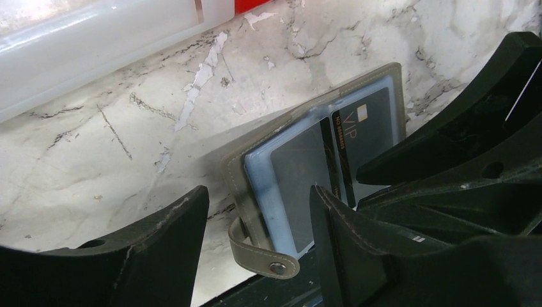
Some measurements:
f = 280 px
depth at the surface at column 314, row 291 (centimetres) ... 25.6
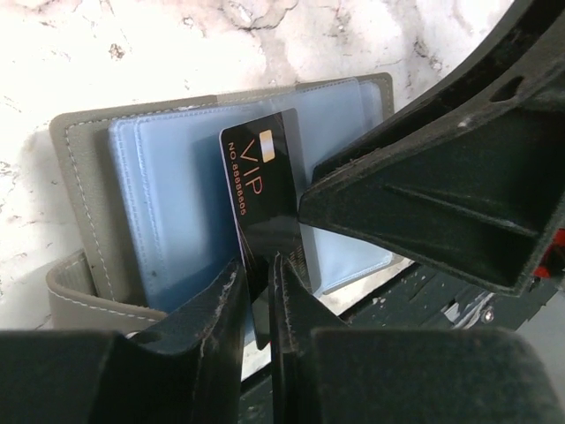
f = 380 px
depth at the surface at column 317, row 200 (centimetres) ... 14.4
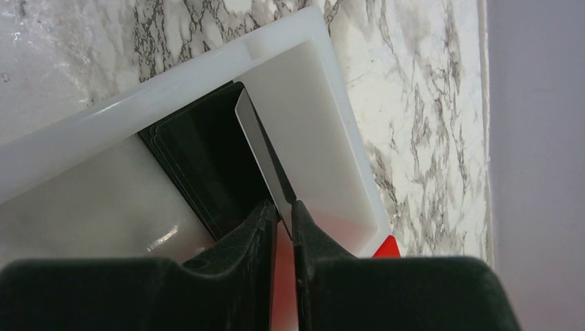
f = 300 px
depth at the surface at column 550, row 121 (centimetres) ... 40.2
